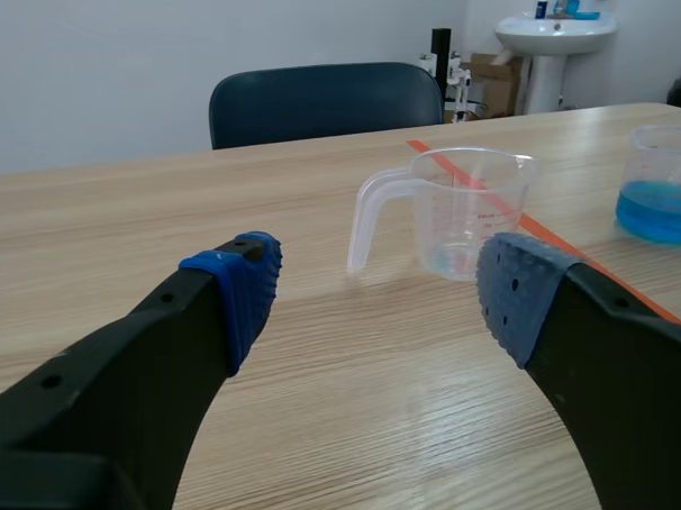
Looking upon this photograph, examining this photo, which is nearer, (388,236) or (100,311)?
(100,311)

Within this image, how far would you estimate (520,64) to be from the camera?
2443 mm

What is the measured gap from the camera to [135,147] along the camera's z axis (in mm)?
1369

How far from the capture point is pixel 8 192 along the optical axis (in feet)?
1.753

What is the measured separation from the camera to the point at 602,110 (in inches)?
31.43

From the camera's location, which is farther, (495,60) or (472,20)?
(495,60)

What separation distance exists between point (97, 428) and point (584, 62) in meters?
2.857

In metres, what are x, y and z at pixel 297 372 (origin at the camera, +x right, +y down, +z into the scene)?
(-0.027, 0.073, 0.275)

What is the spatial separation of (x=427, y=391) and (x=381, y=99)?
696 mm

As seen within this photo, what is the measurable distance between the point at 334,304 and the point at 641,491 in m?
0.261

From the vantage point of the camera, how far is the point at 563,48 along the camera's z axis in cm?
210.7

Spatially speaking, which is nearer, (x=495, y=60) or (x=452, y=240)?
(x=452, y=240)

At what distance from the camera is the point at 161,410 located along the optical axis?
0.085 metres

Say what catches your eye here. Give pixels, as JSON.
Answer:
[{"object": "clear empty beaker", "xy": [456, 211]}]

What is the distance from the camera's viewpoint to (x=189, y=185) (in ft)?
1.774

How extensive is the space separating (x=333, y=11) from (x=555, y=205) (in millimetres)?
1470

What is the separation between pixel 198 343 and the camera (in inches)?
3.80

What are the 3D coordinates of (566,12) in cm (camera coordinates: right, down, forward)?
(117.1, -125.4, 227.9)
